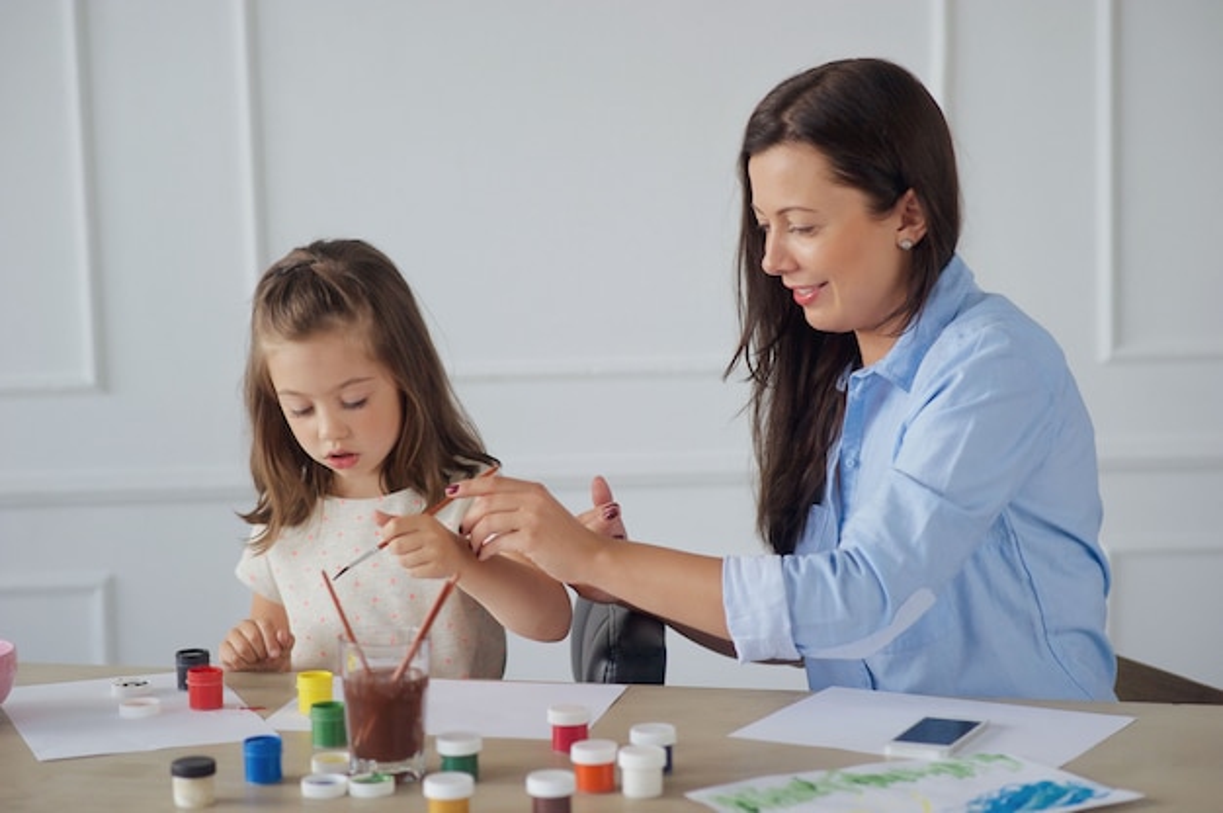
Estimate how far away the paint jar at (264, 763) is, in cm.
214.4
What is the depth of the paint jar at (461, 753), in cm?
212.8
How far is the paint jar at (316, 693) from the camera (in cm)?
237.7
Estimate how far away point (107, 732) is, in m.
2.361
